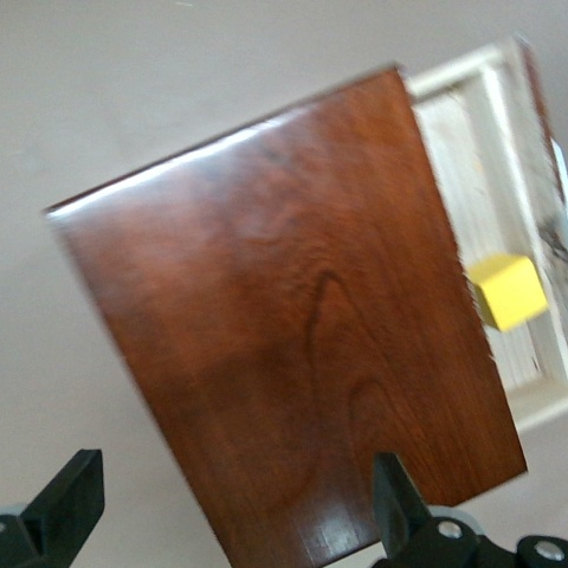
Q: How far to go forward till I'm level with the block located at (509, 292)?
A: 24.0cm
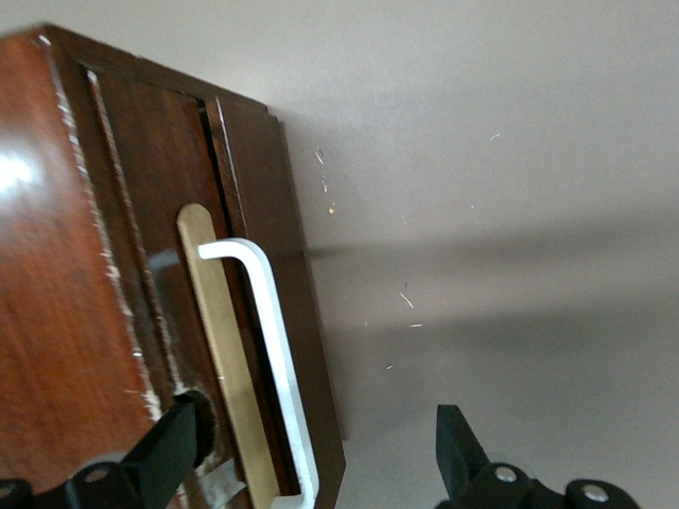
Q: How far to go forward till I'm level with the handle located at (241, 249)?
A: 4.1cm
